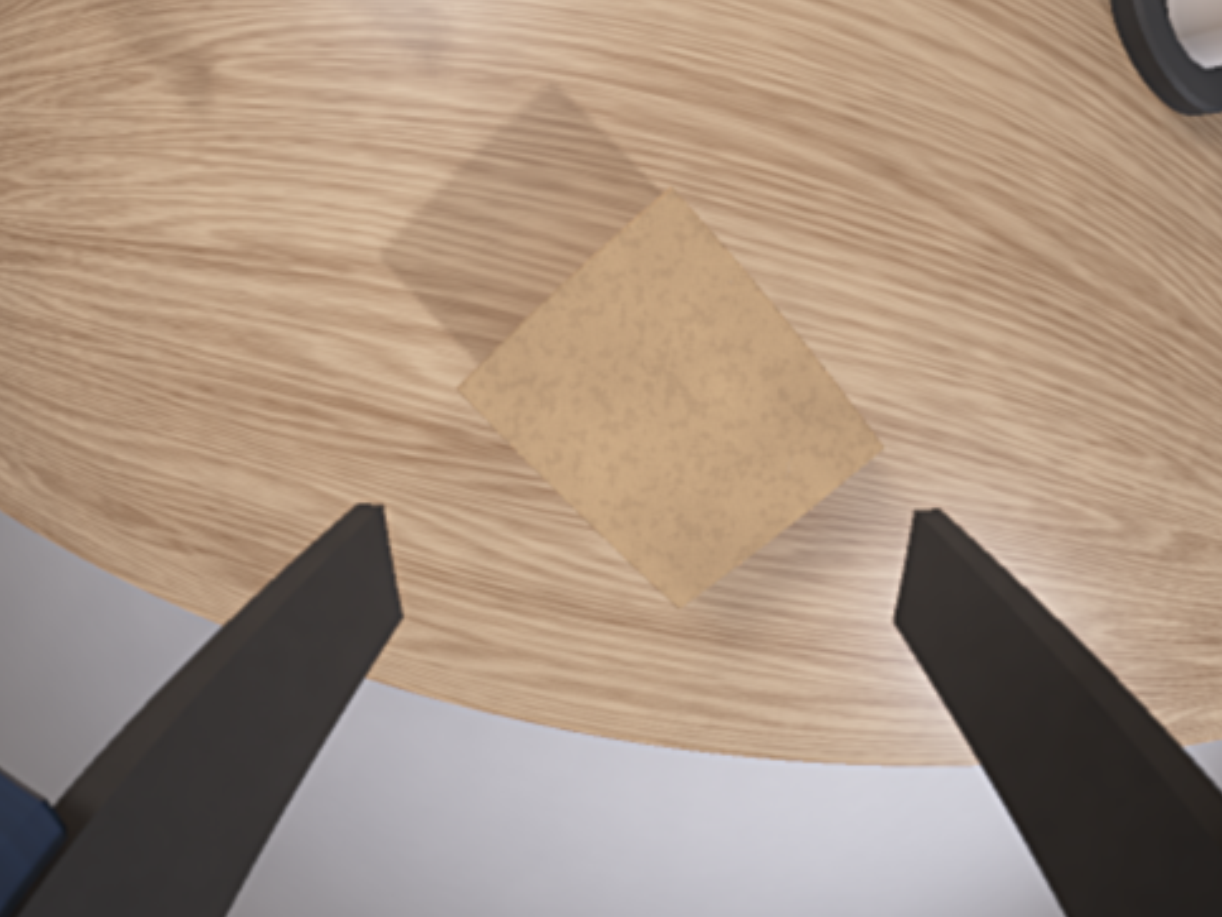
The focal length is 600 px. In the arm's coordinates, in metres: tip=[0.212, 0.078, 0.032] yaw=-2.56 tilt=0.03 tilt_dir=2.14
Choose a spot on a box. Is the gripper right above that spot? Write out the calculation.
Box: at (672, 402)
Where the gripper would land: (649, 431)
Error right in the image ~ 0.007 m
Error up in the image ~ 0.009 m
Image right, in the arm's axes = (cos(yaw), sin(yaw)) = (cos(-2.56), sin(-2.56)) = (-0.836, -0.549)
Image up, in the arm's axes = (-sin(yaw), cos(yaw)) = (0.549, -0.836)
Move = error right * image right + error up * image up = 0.007 * (-0.836, -0.549) + 0.009 * (0.549, -0.836) = (-0.001, -0.011) m
New position = tip + move = (0.212, 0.078) + (-0.001, -0.011) = (0.211, 0.067) m
Distance to move = sqrt((-0.001)**2 + (-0.011)**2) = 0.011 m
Lined up (within 0.02 m)? 0.011 < 0.02, so yes
